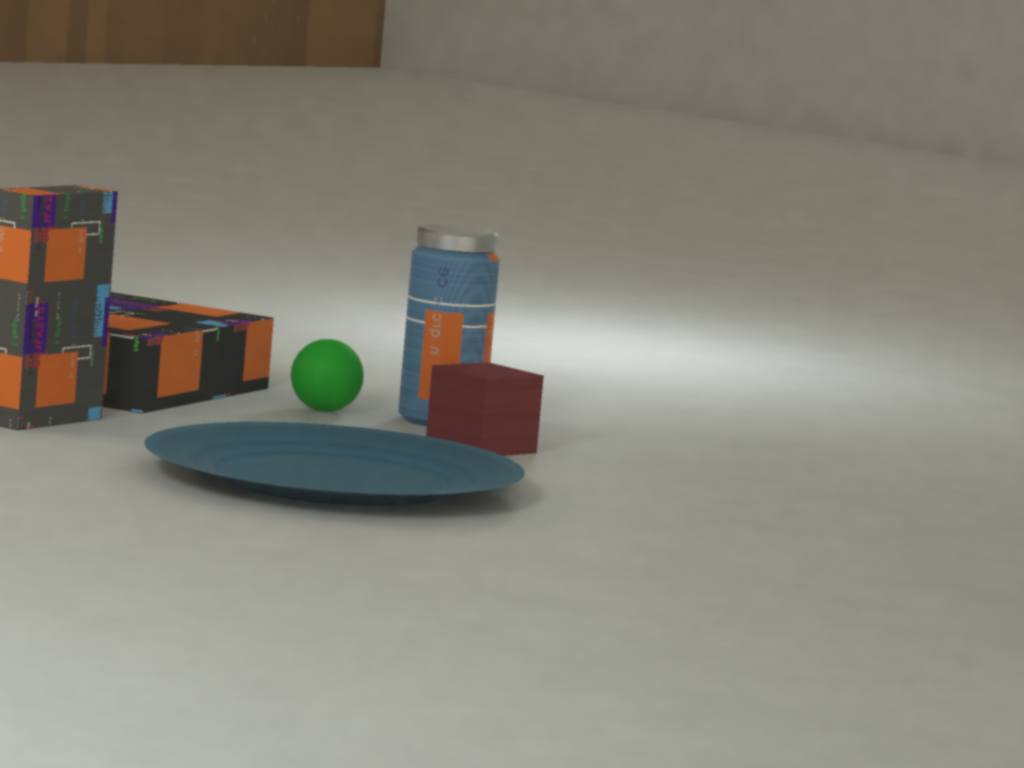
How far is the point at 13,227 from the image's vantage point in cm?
264.1

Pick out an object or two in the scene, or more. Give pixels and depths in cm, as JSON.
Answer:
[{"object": "plate", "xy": [334, 462], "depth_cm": 261.8}, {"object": "ball", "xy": [327, 375], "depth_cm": 282.7}]

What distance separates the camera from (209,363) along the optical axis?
285.4 cm

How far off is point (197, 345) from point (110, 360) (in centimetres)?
8.1

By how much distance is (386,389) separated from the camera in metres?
3.00

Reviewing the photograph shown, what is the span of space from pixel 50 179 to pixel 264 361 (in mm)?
1484

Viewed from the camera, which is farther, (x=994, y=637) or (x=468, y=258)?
(x=468, y=258)

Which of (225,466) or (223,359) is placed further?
(223,359)

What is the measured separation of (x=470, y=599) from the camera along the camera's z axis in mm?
2218

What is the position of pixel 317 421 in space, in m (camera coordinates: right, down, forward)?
(-0.148, 0.029, 2.811)

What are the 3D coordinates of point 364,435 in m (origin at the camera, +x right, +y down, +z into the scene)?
(-0.107, 0.037, 2.674)

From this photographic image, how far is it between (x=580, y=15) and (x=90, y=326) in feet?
12.53

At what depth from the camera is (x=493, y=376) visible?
2719 mm

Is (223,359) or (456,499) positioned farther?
(223,359)

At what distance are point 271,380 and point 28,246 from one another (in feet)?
1.30

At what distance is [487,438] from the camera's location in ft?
8.91

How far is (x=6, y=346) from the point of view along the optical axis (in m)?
2.65

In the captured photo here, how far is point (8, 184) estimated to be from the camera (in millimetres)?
4263
